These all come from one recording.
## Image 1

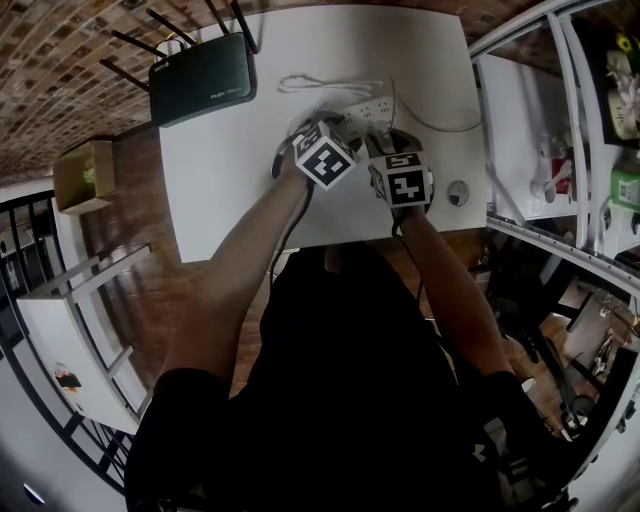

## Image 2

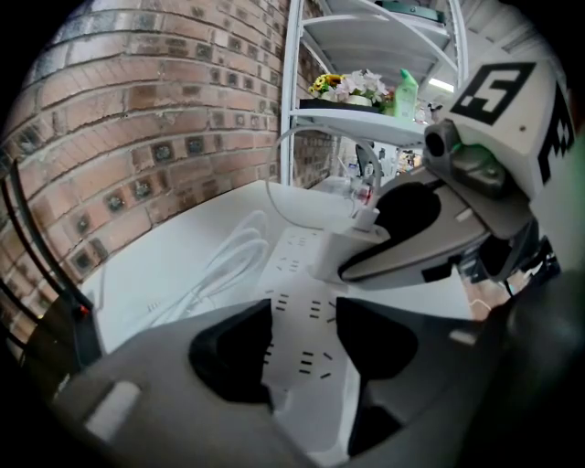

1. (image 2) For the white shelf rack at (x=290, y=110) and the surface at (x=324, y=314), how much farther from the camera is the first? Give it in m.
0.280
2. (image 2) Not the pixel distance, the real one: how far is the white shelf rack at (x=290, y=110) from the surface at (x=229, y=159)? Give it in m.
0.293
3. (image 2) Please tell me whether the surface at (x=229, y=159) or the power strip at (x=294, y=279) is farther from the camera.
surface at (x=229, y=159)
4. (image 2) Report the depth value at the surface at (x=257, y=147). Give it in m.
0.428
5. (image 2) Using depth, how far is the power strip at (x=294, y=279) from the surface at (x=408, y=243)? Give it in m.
0.113
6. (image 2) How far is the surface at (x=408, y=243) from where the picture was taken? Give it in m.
0.070
